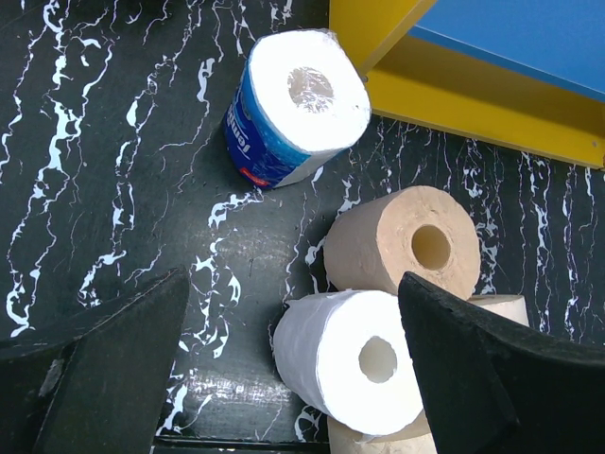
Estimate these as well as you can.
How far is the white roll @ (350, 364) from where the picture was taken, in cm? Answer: I'd estimate 28.2 cm.
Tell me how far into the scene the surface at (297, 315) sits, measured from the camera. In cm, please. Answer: I'd say 33.5 cm.
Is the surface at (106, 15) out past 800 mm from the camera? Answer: nope
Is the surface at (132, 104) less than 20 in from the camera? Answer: yep
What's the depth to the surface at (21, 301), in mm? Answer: 299 mm from the camera.
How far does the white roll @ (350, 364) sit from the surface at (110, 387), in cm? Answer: That's roughly 22.2 cm.
